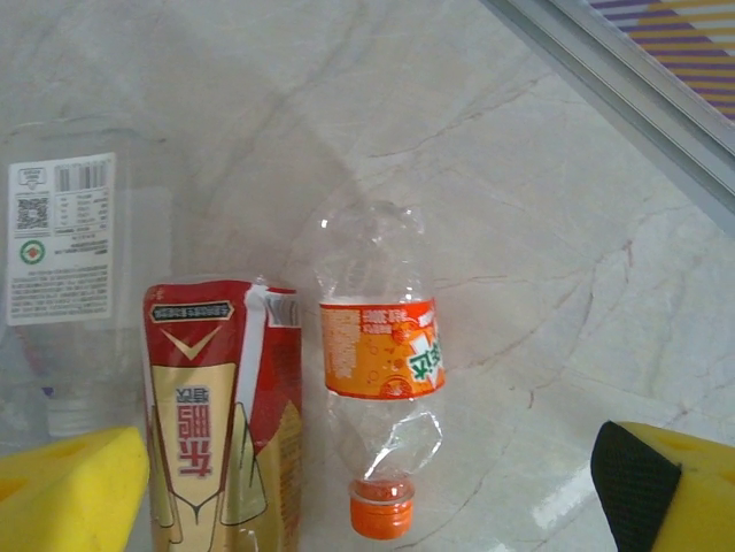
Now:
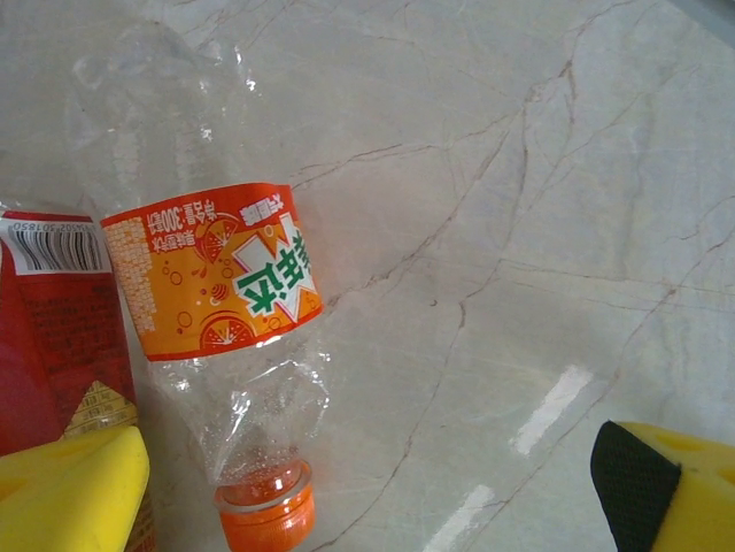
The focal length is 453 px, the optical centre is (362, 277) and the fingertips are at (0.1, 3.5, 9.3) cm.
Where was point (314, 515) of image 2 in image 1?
[410, 521]
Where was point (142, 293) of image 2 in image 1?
[347, 354]
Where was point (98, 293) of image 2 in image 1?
[293, 342]
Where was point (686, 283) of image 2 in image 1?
[695, 408]
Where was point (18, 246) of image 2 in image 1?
[270, 309]
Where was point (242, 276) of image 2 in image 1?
[412, 356]
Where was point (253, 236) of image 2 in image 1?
[422, 333]
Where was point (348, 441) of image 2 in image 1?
[437, 473]
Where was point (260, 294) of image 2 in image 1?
[419, 368]
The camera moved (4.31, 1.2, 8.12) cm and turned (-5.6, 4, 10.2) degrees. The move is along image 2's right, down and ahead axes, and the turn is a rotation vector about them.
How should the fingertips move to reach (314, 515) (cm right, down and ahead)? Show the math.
Match in image 1: (410, 521)
Lens distortion: small
Without the rotation = (410, 521) rotated by (5.6, -4, -10.2) degrees = (413, 456)
Shift in x = 413 - 314 = 99 px
Pixels from centre = 413 - 362 = 51 px
Depth = (focal length · move right - pixels from centre · move ahead) / shift = (453 · 4.31 - 51 · 8.12) / 99 = (1952.43 - 414.12) / 99 = 1538.31 / 99 = 15.5 cm
Right of the camera = (x - centre x) · depth / focal length = (314 - 362) · 15.5 / 453 = -1.6 cm
Down from the camera = (y - centre y) · depth / focal length = (515 - 277) · 15.5 / 453 = 8.1 cm
Offset = (right, down, depth) - fingertips = (-1.6, 8.1, 15.5) - (0.1, 3.5, 9.3) = (-1.7, 4.6, 6.2) cm
Would closing now pinch that exact spot? no
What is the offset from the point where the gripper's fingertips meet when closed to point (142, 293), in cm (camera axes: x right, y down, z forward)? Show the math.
Match in image 1: (347, 354)
Lens distortion: small
Without the rotation = (347, 354) rotated by (5.6, -4, -10.2) degrees = (326, 314)
Shift in x = 326 - 142 = 184 px
Pixels from centre = 326 - 362 = -36 px
Depth = (focal length · move right - pixels from centre · move ahead) / shift = (453 · 4.31 - (-36) · 8.12) / 184 = (1952.43 - (-292.32)) / 184 = 2244.75 / 184 = 12.2 cm
Right of the camera = (x - centre x) · depth / focal length = (142 - 362) · 12.2 / 453 = -5.9 cm
Down from the camera = (y - centre y) · depth / focal length = (293 - 277) · 12.2 / 453 = 0.4 cm
Offset = (right, down, depth) - fingertips = (-5.9, 0.4, 12.2) - (0.1, 3.5, 9.3) = (-6.0, -3.1, 2.9) cm
Would closing now pinch that exact spot? no
